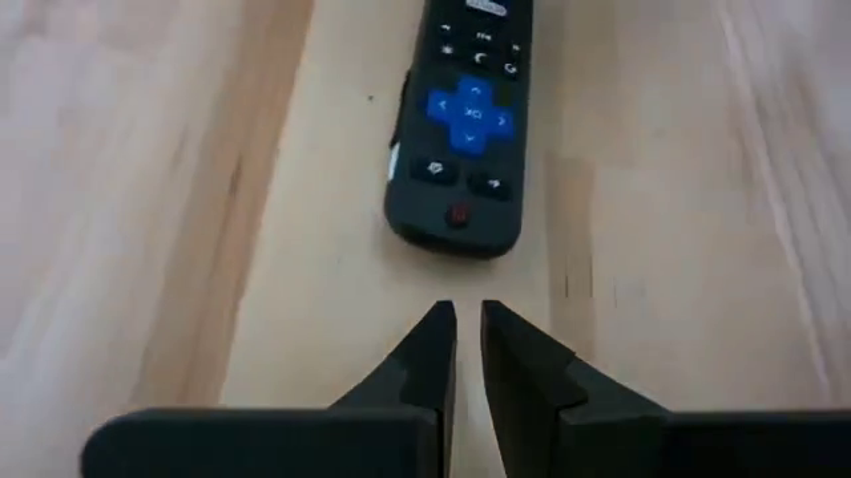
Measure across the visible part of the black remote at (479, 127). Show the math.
Actual span ≈ 4.0 cm
Edge pixels: (397, 122), (526, 130)
Apparent span = √((526 − 397)² + (130 − 122)²) = 129 px
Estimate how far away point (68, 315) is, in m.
0.109
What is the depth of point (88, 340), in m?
0.108
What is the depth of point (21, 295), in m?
0.109
